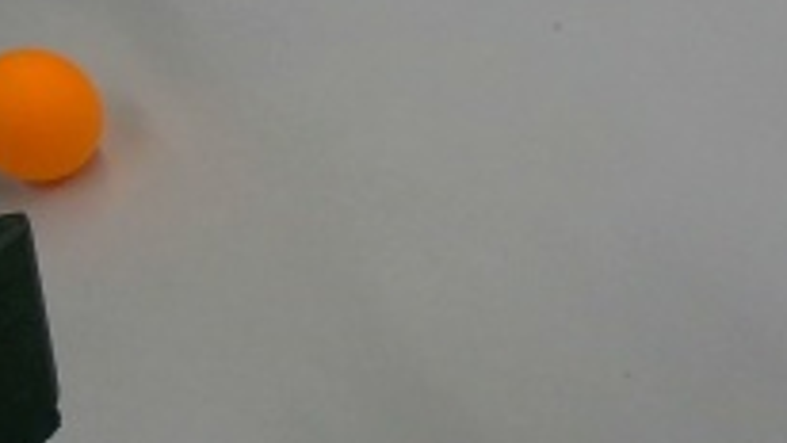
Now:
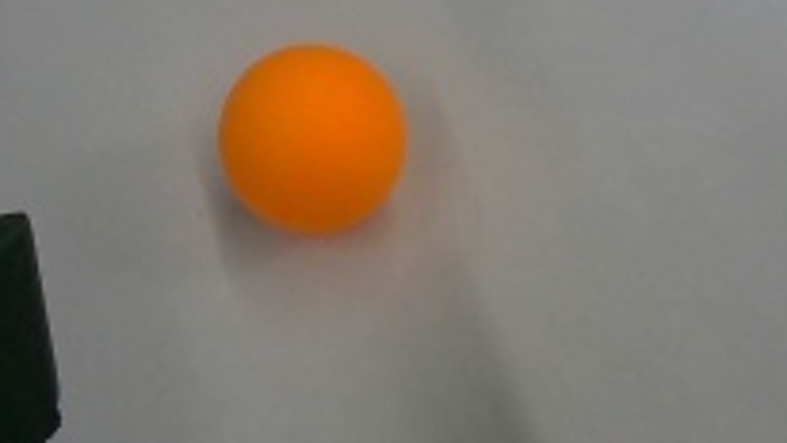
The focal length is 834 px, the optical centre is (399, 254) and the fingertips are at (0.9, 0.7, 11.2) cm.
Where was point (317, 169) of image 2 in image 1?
[37, 120]
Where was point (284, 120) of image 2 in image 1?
[8, 92]
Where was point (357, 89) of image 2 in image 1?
[61, 75]
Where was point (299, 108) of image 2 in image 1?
[18, 84]
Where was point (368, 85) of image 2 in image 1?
[68, 71]
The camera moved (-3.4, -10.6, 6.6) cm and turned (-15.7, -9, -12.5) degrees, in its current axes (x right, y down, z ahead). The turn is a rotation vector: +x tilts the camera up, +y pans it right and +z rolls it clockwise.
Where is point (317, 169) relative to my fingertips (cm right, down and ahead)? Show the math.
Match in image 1: (37, 120)
Lens distortion: small
Corrected for the turn = (37, 120) rotated by (15.7, 9, 12.5) degrees = (221, -184)
Parallax in y = -184 - 169 = -353 px
Pixels from centre = -184 - 254 = -438 px
Depth = (focal length * move down - pixels from centre * move ahead) / parallax = (834 * (-10.6) - (-438) * 6.6) / (-353) = (-8840.4 - (-2890.8)) / (-353) = -5949.6 / (-353) = 16.9 cm
Right of the camera = (x - centre x) * depth / focal length = (317 - 399) * 16.9 / 834 = -1.7 cm
Down from the camera = (y - centre y) * depth / focal length = (169 - 254) * 16.9 / 834 = -1.7 cm
From the fingertips = (right, down, depth) - fingertips = (-1.7, -1.7, 16.9) - (0.9, 0.7, 11.2) = (-2.6, -2.4, 5.7) cm
Between the fingers? no
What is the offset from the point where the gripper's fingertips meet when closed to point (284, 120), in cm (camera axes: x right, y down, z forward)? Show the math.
Match in image 1: (8, 92)
Lens distortion: small
Corrected for the turn = (8, 92) rotated by (15.7, 9, 12.5) degrees = (196, -221)
Parallax in y = -221 - 120 = -341 px
Pixels from centre = -221 - 254 = -475 px
Depth = (focal length * move down - pixels from centre * move ahead) / parallax = (834 * (-10.6) - (-475) * 6.6) / (-341) = (-8840.4 - (-3135)) / (-341) = -5705.4 / (-341) = 16.7 cm
Right of the camera = (x - centre x) * depth / focal length = (284 - 399) * 16.7 / 834 = -2.3 cm
Down from the camera = (y - centre y) * depth / focal length = (120 - 254) * 16.7 / 834 = -2.7 cm
From the fingertips = (right, down, depth) - fingertips = (-2.3, -2.7, 16.7) - (0.9, 0.7, 11.2) = (-3.2, -3.4, 5.5) cm
Between the fingers? no
